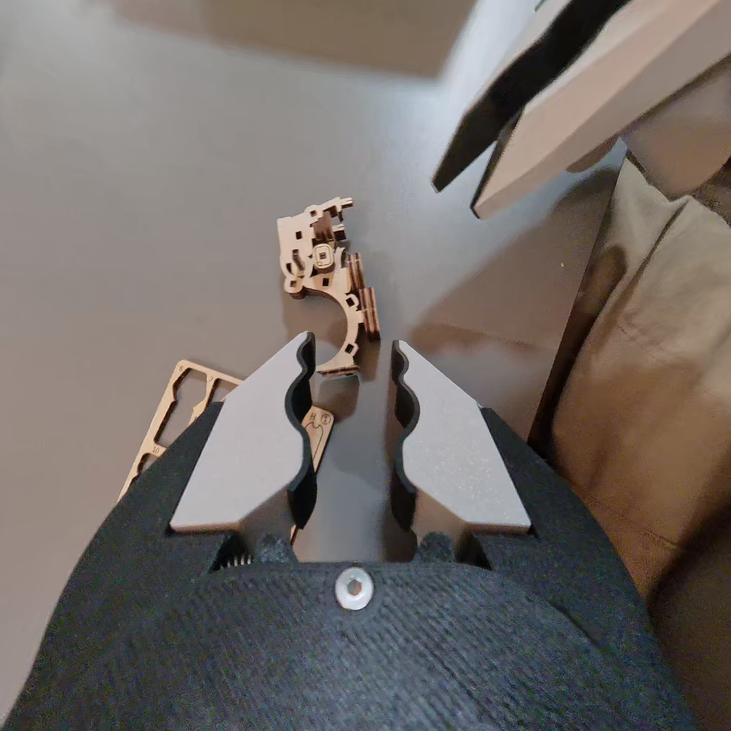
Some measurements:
depth reading for the spot at pixel <399, 532>:
0.140 meters.
range to the spot at pixel <684, 321>:
0.199 meters.
estimated depth of the spot at pixel <570, 508>:
0.066 meters.
the spot at pixel <369, 194> observed depth:
0.179 meters.
spatial distance the spot at pixel <255, 199> to the spot at pixel <570, 508>:
0.205 meters.
the spot at pixel <255, 199> depth:
0.187 meters.
